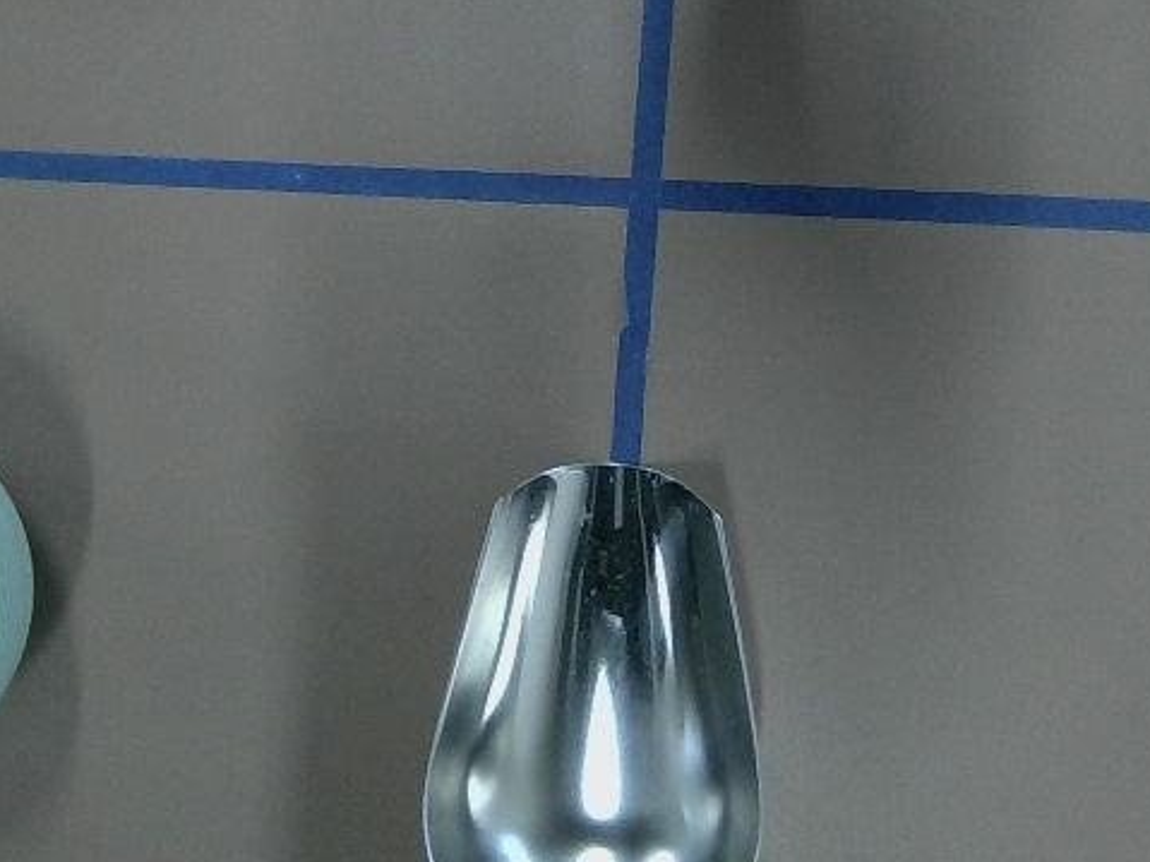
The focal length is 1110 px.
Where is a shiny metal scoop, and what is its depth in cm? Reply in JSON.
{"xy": [594, 733], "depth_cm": 33.1}
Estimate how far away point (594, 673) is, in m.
0.334
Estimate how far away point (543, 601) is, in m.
0.340
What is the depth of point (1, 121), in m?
0.392
